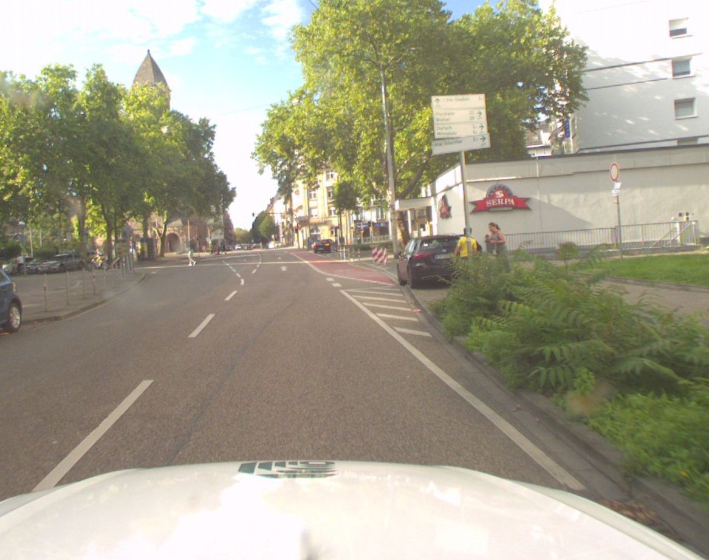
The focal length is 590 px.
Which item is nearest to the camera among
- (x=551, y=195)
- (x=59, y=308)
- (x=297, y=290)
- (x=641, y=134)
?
(x=59, y=308)

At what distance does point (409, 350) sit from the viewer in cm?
812

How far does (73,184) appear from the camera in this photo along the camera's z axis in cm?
5000

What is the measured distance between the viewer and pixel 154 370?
22.7 feet

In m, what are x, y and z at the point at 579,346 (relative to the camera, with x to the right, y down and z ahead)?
(1.88, 0.55, 5.41)

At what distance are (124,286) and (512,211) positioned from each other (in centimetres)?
1730

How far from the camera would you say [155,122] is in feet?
230

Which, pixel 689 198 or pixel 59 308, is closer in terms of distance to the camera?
pixel 59 308

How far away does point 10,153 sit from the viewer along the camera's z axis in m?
42.1

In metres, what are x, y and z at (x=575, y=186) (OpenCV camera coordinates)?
(9.63, -4.24, 27.77)

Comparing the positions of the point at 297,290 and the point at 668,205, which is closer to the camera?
the point at 297,290

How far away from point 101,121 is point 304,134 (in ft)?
73.4

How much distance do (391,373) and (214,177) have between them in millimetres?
67988

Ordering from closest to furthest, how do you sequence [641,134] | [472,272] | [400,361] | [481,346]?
[481,346]
[400,361]
[472,272]
[641,134]

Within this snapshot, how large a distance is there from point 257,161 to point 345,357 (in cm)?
3953

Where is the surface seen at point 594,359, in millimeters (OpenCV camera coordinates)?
(1914, 624, 5203)

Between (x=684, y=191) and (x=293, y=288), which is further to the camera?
(x=684, y=191)

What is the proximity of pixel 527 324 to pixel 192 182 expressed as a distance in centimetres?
5630

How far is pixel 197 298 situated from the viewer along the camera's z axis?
51.9 ft

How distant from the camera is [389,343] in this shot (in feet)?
28.5

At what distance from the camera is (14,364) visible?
760cm

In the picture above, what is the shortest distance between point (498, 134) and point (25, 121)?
34078 mm

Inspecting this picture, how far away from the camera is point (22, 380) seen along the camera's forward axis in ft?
21.4
